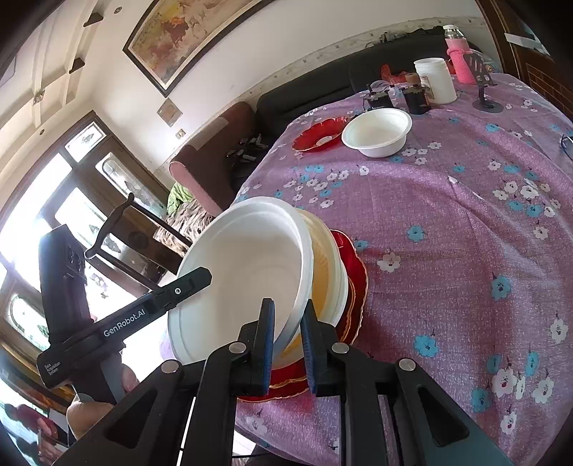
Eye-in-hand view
From this vantage point, how far off is the point at (112, 272)?
Answer: roughly 2.44m
Using depth, how far is the point at (183, 198) from the point at (421, 358)?
Answer: roughly 2.93m
The point at (146, 179) vs the point at (421, 358), which is nearer the lens?
Answer: the point at (421, 358)
distance from the point at (120, 169) to the point at (146, 179)?
Answer: roughly 0.50m
How far off is the point at (240, 347) from whoever took this picture?
Answer: roughly 0.08m
Which object lies further away from the lens, the point at (229, 315) or the point at (183, 198)?
Answer: the point at (183, 198)
I'd like the distance from the camera to the point at (120, 169).
Answer: roughly 2.58m
